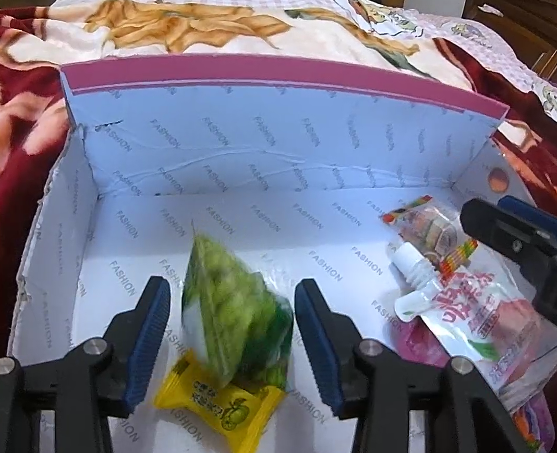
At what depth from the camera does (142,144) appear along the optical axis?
0.153 metres

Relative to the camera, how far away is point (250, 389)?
11.4 cm

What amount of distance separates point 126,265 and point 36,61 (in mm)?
318

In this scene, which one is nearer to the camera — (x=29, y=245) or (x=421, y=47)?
(x=29, y=245)

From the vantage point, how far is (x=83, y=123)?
130mm

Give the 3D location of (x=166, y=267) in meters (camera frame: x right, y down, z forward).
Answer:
(-0.057, 0.022, 0.155)

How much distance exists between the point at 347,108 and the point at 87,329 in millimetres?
173

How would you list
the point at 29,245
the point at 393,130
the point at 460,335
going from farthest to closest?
1. the point at 393,130
2. the point at 460,335
3. the point at 29,245

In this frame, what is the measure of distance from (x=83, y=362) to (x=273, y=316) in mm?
66

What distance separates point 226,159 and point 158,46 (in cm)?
31.3

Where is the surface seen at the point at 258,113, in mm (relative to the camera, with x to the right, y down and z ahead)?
(-9, -57, 155)

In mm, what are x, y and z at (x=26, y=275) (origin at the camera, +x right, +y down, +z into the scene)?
(-87, 19, 86)

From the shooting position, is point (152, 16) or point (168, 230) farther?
point (152, 16)

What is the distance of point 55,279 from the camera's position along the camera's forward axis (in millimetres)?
110

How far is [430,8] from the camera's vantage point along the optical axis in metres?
2.015

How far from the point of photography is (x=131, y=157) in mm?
159

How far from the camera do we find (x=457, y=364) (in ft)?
0.235

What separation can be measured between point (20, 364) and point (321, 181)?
18.9cm

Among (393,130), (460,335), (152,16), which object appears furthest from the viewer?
(152,16)

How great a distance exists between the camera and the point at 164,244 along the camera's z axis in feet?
0.537

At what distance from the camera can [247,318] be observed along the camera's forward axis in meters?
0.101

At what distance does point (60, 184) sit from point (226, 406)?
119 mm
